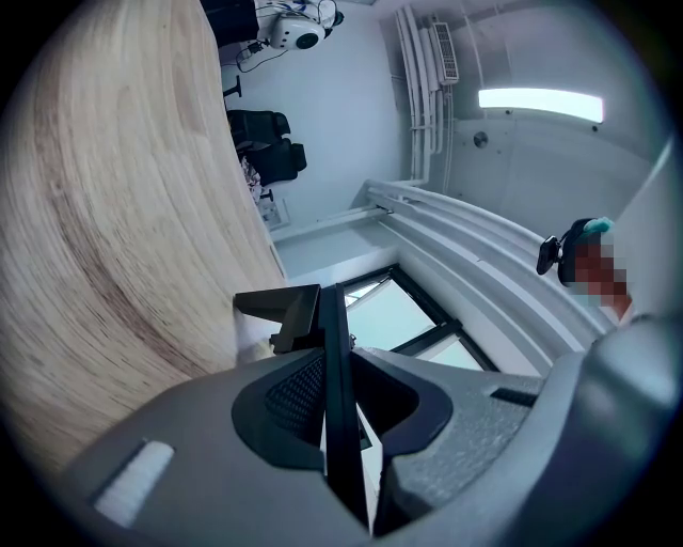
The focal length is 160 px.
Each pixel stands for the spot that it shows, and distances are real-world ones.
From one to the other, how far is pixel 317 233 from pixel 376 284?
110.1cm

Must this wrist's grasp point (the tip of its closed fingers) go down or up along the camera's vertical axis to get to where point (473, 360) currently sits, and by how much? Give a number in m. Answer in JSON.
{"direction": "down", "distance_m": 0.640}

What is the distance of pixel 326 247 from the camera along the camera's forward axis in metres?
1.919

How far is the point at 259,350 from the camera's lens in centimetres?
17.3

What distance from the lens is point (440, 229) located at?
1290 millimetres

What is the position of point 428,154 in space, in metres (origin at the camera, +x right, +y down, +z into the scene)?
(1.246, -1.648, 1.830)

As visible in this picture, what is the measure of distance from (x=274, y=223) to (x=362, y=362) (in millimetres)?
2368

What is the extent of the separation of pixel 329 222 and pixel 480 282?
1738 mm

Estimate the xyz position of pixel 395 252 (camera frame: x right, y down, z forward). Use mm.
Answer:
(616, -203, 1749)

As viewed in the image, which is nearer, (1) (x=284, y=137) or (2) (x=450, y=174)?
(1) (x=284, y=137)

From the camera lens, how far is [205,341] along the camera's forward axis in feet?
0.296

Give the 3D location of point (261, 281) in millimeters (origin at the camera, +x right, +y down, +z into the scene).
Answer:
(-143, 20, 278)

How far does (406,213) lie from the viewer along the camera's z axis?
167.7 cm

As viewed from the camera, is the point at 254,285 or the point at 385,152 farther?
the point at 385,152

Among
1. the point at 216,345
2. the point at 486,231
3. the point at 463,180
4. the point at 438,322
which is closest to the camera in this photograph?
the point at 216,345

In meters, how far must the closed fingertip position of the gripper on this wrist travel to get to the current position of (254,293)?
0.108

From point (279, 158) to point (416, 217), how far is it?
67.97 inches

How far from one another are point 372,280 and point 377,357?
1.742 metres

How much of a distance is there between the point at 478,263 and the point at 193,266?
1544 mm

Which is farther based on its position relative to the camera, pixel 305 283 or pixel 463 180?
pixel 463 180

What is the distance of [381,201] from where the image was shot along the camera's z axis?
81.68 inches

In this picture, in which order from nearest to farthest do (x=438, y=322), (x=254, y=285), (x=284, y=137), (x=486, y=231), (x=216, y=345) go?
(x=216, y=345), (x=254, y=285), (x=486, y=231), (x=438, y=322), (x=284, y=137)

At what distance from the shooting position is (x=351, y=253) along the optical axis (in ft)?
5.568

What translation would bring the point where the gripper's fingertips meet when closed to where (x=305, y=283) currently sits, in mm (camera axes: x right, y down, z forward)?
(-354, 76, 1481)

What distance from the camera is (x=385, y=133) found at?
1.950 metres

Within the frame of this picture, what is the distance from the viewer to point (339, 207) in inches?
95.82

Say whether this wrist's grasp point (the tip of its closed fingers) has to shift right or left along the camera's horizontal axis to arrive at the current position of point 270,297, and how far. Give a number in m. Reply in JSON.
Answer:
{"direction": "left", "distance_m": 0.074}
